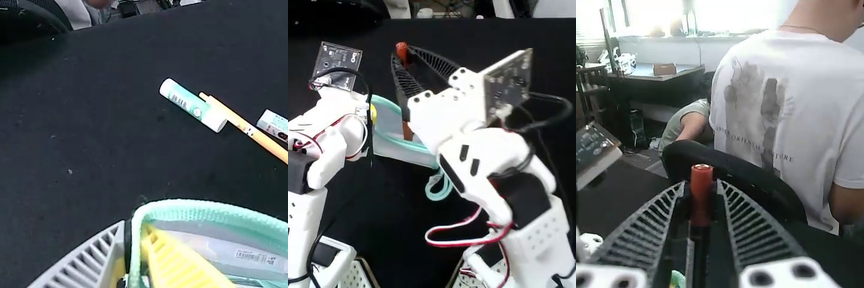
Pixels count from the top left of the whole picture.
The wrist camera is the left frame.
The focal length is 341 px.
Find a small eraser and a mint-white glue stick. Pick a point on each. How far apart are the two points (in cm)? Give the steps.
Small eraser: pixel (285, 130), depth ≈ 29.7 cm
Mint-white glue stick: pixel (193, 105), depth ≈ 30.1 cm
Offset across the image ≈ 8.3 cm
Depth offset = 30.1 - 29.7 = 0.4 cm
Distance = √(offset across the image² + depth offset²) = √(8.3² + 0.4²) = 8.3 cm
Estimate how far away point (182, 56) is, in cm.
32.0
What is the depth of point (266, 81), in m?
0.31
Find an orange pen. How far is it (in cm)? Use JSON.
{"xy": [255, 137], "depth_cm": 29.9}
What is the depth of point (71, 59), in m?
0.32
